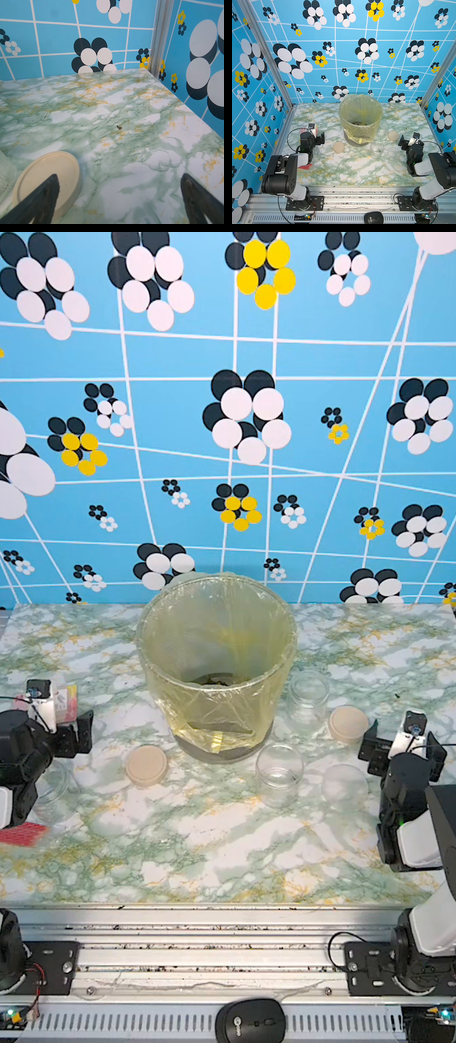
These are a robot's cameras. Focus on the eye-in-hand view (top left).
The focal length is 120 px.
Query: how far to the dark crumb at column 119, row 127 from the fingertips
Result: ~169 millimetres
